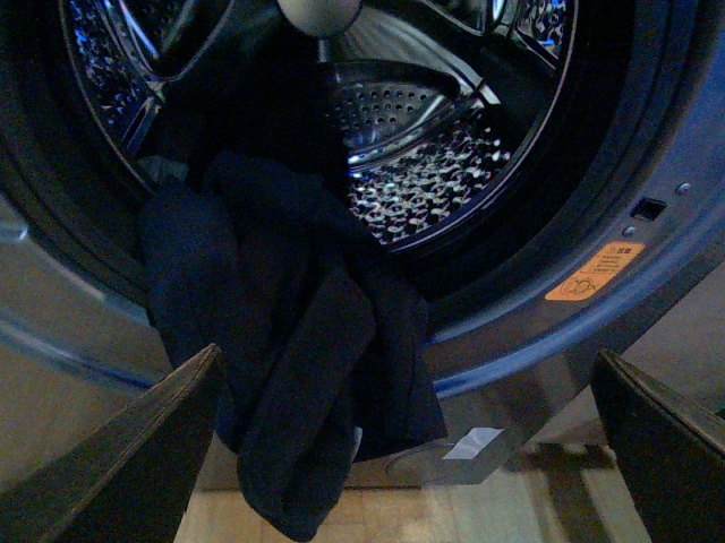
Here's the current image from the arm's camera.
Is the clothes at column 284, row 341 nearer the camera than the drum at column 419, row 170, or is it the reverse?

The clothes.

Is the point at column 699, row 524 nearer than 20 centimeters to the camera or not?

Yes.

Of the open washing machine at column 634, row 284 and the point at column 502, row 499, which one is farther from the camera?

The point at column 502, row 499.

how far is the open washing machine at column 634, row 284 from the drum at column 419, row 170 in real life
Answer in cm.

About 43.0 centimeters.

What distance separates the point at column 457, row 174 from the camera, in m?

About 0.652 meters.

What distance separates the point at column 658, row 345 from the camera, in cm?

About 39.0 centimeters.

